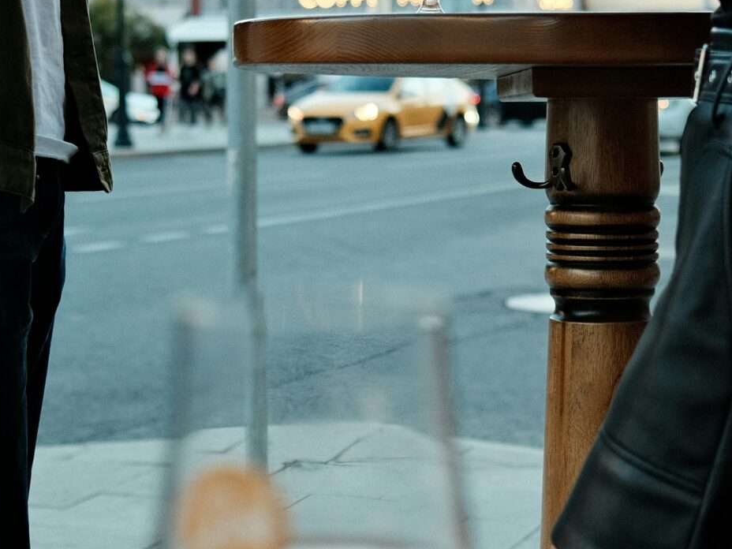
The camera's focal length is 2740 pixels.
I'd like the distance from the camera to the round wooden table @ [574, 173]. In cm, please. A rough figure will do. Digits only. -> 271
